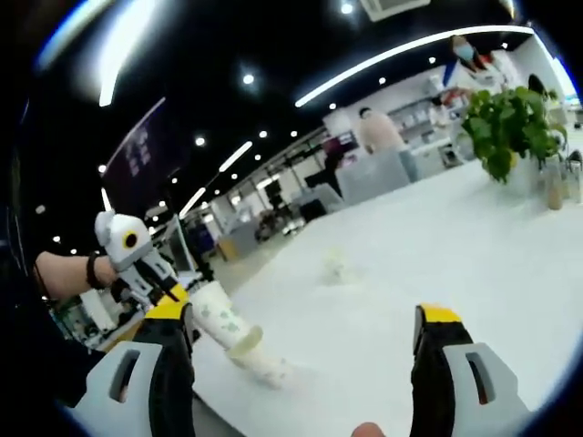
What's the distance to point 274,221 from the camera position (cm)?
587.7 cm
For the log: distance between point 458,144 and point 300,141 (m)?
4.684 m
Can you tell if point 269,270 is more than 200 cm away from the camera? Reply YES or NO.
NO
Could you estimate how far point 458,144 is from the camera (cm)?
163.9 cm
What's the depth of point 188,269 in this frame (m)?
0.669 m
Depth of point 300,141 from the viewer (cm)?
561.3 cm
